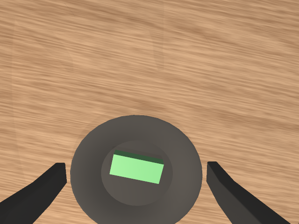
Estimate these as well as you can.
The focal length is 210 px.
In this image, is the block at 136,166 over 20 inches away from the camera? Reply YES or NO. NO
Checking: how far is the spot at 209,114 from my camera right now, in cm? around 29 centimeters
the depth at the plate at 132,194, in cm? around 31 centimeters
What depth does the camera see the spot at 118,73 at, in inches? around 11 inches
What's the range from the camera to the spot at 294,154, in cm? around 30 centimeters
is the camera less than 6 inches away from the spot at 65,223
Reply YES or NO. NO
